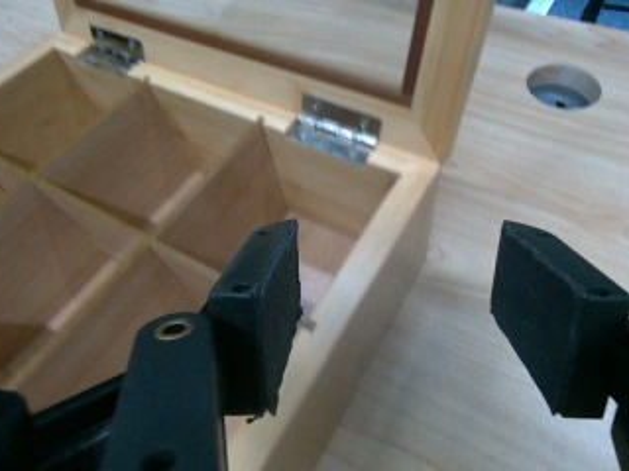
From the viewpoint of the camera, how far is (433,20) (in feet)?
0.458

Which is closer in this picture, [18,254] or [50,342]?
[50,342]

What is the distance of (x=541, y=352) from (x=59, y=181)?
20.3 centimetres

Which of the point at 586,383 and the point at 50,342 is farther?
the point at 50,342

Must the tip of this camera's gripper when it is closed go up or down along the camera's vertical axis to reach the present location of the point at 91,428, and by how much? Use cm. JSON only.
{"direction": "down", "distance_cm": 2.2}

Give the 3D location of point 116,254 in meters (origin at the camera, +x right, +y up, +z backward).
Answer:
(-0.092, -0.009, -0.209)

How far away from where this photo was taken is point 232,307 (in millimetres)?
72

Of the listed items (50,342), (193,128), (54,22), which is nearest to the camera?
(50,342)

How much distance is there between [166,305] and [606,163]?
0.253 m

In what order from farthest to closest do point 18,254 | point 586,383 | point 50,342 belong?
point 18,254
point 50,342
point 586,383

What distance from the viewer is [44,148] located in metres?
0.259

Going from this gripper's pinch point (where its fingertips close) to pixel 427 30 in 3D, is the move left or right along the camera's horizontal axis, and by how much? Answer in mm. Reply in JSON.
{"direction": "right", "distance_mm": 19}

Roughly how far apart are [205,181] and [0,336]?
0.122 meters

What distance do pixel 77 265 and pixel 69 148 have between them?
60 millimetres

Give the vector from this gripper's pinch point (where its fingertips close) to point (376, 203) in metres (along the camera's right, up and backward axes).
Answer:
(0.008, 0.021, -0.074)

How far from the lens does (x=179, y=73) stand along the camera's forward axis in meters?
0.215

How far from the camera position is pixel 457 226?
23.1 centimetres

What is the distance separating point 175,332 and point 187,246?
111 millimetres

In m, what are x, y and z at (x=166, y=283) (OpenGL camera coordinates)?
(-0.058, -0.019, -0.176)

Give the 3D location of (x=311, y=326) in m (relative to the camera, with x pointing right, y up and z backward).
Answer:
(-0.001, -0.028, -0.132)

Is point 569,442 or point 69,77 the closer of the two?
point 569,442

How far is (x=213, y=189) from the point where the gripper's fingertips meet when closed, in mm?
95

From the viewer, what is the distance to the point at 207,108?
0.204 meters

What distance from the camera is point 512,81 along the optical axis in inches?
11.45

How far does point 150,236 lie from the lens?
16.1 cm

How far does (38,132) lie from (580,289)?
0.915 ft

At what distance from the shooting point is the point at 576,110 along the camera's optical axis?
0.267m
